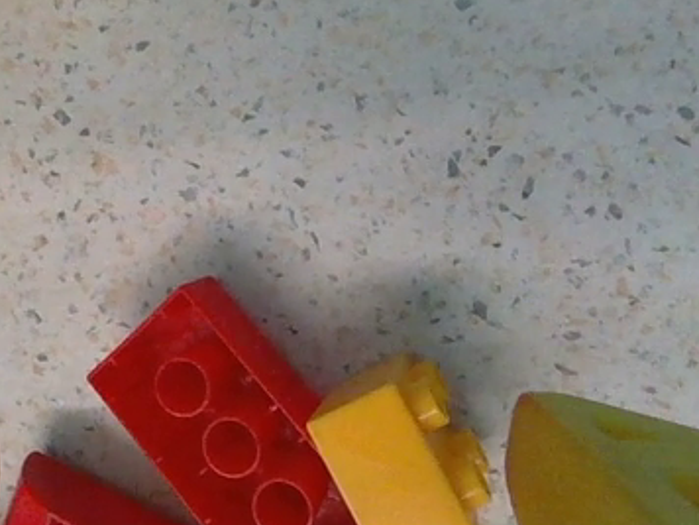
From what the wrist cam shows, up or down to be dead-on the yellow lego @ (x=407, y=470)?
Down.
Fingertips to the red lego @ (x=207, y=396), what's the distance?
7.2 centimetres.
How far does the TCP still need to travel forward to reach the level of the yellow lego @ (x=407, y=470)?
3.2 centimetres.
